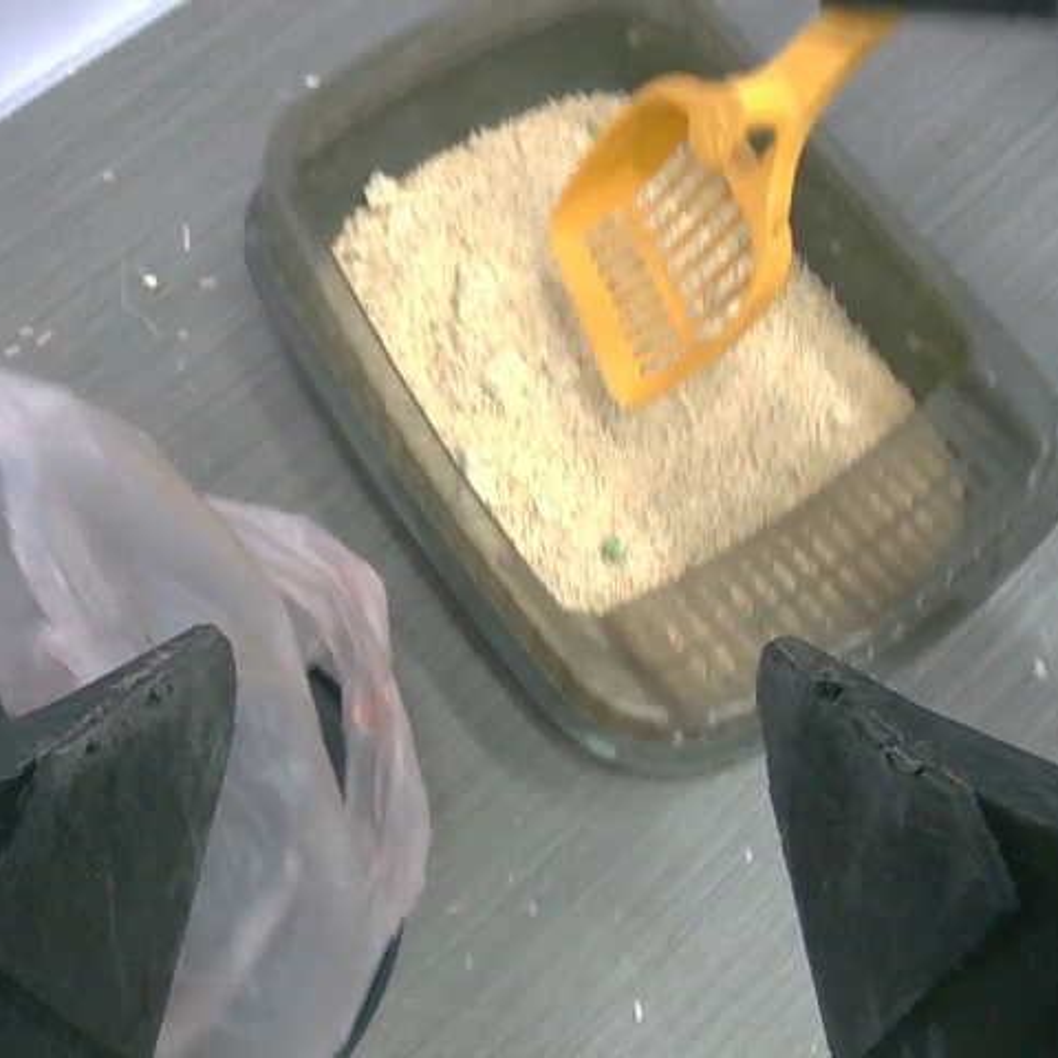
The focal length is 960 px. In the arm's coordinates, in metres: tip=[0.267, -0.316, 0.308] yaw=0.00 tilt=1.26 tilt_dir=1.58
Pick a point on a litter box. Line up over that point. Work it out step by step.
Litter box: at (635, 673)
Where the gripper would land: (519, 825)
Error right in the image ≈ 0.045 m
Error up in the image ≈ 0.047 m
Image right, in the arm's axes = (cos(yaw), sin(yaw)) = (cos(0.00), sin(0.00)) = (1.000, 0.000)
Image up, in the arm's axes = (-sin(yaw), cos(yaw)) = (0.000, 1.000)
Move = error right · image right + error up · image up = 0.045 · (1.000, 0.000) + 0.047 · (0.000, 1.000) = (0.045, 0.047) m
New position = tip + move = (0.267, -0.316) + (0.045, 0.047) = (0.312, -0.269) m
Distance to move = √(0.045² + 0.047²) = 0.065 m
Lined up to begin with (within 0.02 m)? 0.065 ≥ 0.02, so no
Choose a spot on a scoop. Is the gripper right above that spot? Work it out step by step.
Scoop: at (668, 230)
Where the gripper would land: (519, 825)
Error right in the image ≈ 0.061 m
Error up in the image ≈ 0.210 m
Image right, in the arm's axes = (cos(yaw), sin(yaw)) = (cos(0.00), sin(0.00)) = (1.000, 0.000)
Image up, in the arm's axes = (-sin(yaw), cos(yaw)) = (0.000, 1.000)
Move = error right · image right + error up · image up = 0.061 · (1.000, 0.000) + 0.210 · (0.000, 1.000) = (0.061, 0.210) m
New position = tip + move = (0.267, -0.316) + (0.061, 0.210) = (0.328, -0.106) m
Distance to move = √(0.061² + 0.210²) = 0.219 m
Lined up (within 0.02 m)? 0.219 ≥ 0.02, so no
